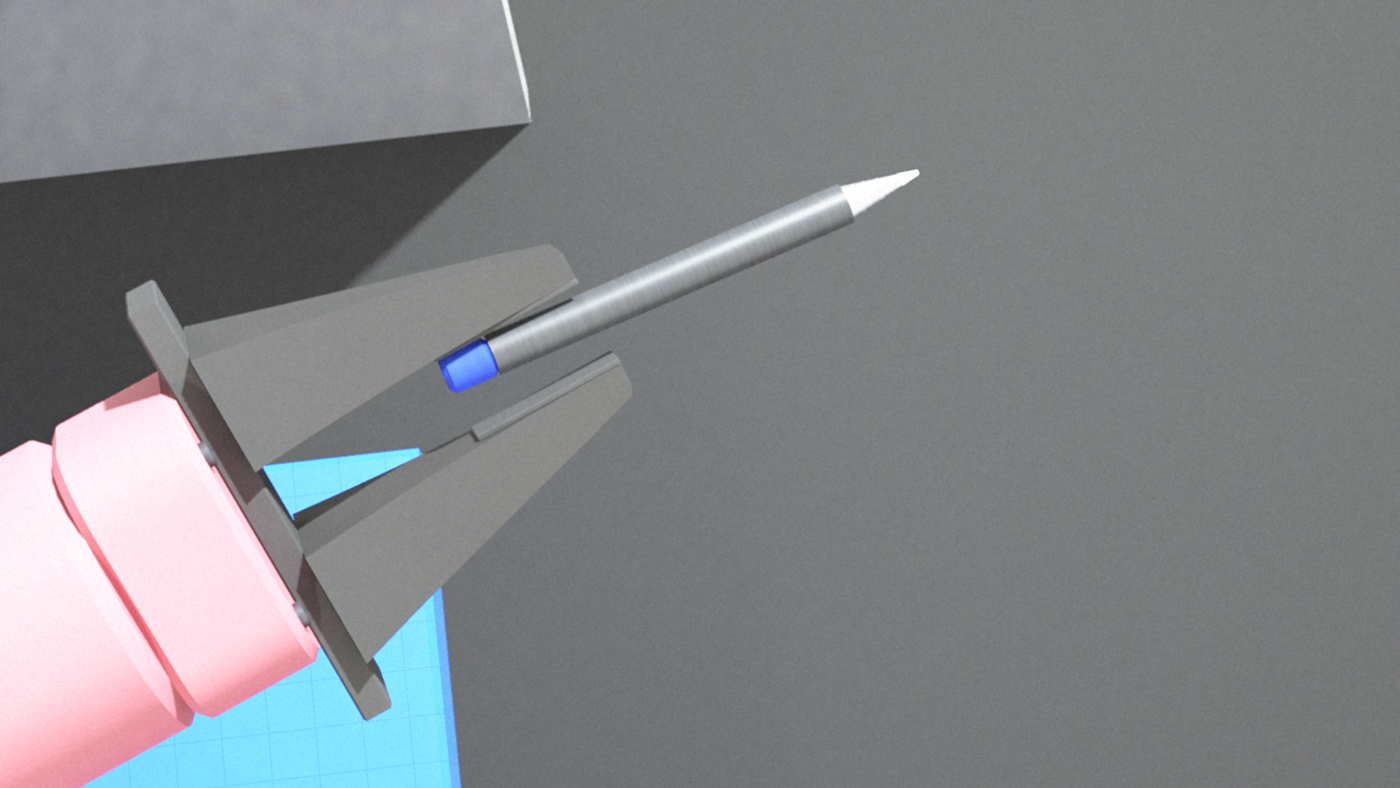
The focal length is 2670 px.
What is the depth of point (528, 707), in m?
1.406
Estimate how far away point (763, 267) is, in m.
1.450
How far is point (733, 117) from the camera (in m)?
1.465
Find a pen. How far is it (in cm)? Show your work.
Location: (664, 281)
Opposite edges: (443, 375), (917, 172)
Apparent span = sqrt((917 - 443)**2 + (375 - 172)**2) = 516 px
Actual span ~ 9.7 cm
Depth = focal length * actual span / apparent span = 2670 * 9.7 / 516 = 50.2 cm
